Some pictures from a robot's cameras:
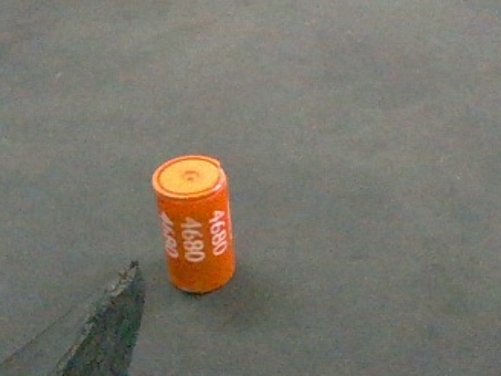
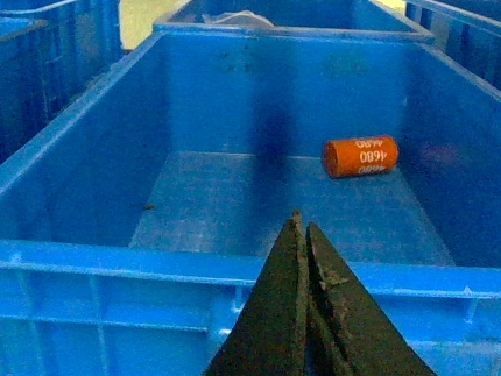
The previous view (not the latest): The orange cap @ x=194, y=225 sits 372 mm from the camera.
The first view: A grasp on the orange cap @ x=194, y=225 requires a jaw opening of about 42 mm.
